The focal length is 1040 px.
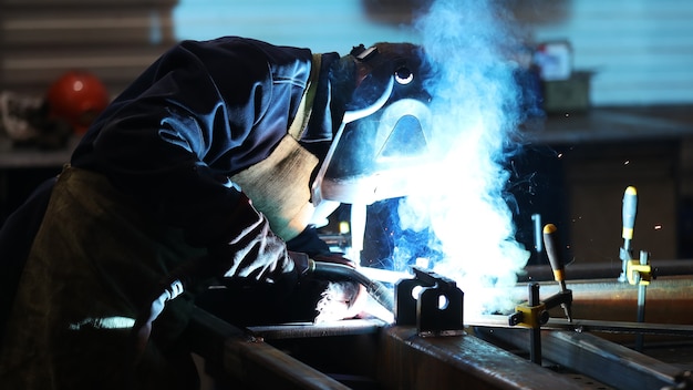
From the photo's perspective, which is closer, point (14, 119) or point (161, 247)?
point (161, 247)

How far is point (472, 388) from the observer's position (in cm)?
202

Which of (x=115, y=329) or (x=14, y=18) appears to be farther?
(x=14, y=18)

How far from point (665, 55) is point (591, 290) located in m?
5.99

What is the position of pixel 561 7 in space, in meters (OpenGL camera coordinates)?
(1.66, 1.44, -8.01)

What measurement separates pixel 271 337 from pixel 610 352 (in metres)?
0.80

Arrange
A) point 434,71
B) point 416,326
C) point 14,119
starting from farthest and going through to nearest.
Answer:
point 14,119, point 434,71, point 416,326

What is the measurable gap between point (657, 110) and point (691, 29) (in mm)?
745

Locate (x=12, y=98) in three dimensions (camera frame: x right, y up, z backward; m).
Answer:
(-2.26, 0.66, -7.05)

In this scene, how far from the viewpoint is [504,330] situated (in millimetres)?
2674

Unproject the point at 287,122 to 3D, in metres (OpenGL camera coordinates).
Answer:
(-0.15, 0.19, -2.71)

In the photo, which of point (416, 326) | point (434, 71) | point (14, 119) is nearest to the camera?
point (416, 326)

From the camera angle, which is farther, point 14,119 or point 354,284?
point 14,119

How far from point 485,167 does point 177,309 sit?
0.97 meters

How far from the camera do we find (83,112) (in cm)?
697

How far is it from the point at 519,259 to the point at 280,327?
830 mm

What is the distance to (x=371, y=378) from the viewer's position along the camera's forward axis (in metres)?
2.54

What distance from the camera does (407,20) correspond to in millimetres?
7863

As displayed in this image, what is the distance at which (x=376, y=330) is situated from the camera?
2.50 m

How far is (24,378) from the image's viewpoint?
2523mm

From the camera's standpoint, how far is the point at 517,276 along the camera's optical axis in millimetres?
3170

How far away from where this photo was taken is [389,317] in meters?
2.58

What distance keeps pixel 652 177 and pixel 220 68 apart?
4.83 m
